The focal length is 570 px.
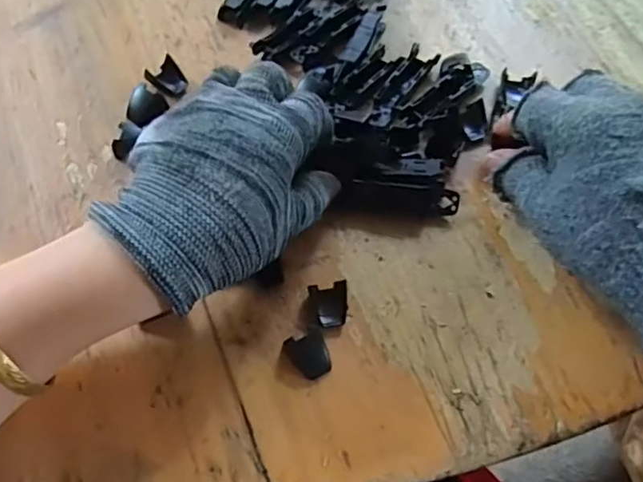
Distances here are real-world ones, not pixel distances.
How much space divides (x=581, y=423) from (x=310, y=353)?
0.424 feet

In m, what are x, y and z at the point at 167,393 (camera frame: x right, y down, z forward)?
(-0.073, 0.072, 0.266)

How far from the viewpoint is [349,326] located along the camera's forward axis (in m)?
0.282

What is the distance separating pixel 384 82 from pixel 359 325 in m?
0.148

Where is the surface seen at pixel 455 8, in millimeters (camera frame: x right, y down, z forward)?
(88, -152, 388)

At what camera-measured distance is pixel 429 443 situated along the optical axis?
25.6cm

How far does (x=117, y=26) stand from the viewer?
1.237ft

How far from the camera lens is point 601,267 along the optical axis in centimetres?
24.4

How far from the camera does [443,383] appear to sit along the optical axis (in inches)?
10.63

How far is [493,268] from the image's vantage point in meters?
0.296

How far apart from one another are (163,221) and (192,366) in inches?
3.25

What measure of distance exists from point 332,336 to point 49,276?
0.130 metres

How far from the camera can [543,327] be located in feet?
0.924

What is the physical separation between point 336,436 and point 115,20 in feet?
0.977

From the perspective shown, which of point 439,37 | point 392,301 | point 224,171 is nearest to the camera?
point 224,171

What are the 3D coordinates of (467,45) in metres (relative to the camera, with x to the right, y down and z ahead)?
(0.092, -0.123, 0.371)

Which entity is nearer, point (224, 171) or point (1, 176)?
point (224, 171)

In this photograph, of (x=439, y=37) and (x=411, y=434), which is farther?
(x=439, y=37)

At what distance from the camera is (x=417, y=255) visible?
0.301m

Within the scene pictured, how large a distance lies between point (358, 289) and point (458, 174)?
0.296 feet

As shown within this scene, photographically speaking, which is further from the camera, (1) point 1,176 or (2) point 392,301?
(1) point 1,176

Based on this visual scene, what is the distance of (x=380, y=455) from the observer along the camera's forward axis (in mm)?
254

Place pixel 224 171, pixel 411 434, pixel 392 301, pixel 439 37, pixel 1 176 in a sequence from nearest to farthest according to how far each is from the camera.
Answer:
1. pixel 224 171
2. pixel 411 434
3. pixel 392 301
4. pixel 1 176
5. pixel 439 37
